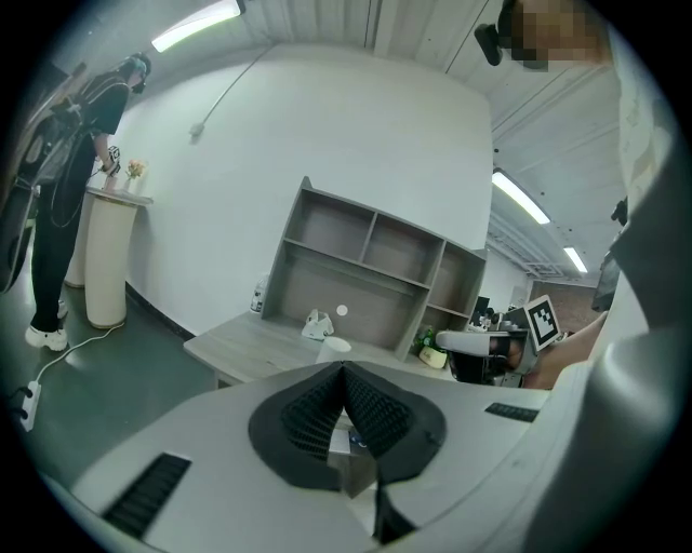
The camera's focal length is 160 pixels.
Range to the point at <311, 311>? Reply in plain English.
About 30.3 inches.
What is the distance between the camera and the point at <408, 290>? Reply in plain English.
Approximately 30.3 inches.
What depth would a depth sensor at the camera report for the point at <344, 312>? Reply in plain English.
Somewhere near 30.6 inches.
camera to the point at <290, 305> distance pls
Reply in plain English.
It's 30.1 inches away.
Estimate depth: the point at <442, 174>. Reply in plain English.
I'd estimate 30.4 inches.
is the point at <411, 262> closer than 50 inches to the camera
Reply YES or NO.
YES
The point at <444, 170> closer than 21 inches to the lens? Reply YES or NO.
NO
